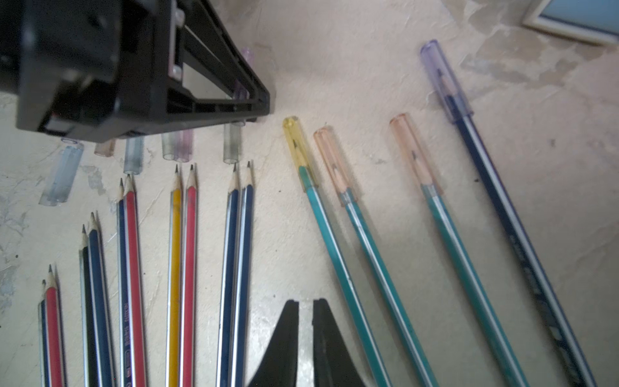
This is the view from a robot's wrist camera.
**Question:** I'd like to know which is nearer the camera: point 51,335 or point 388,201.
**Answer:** point 388,201

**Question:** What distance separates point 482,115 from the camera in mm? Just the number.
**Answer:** 121

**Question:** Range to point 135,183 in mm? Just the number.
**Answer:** 178

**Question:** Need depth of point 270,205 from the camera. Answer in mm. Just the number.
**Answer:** 144

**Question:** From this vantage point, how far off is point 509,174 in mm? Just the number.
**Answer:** 113

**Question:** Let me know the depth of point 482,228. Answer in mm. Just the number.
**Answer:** 112

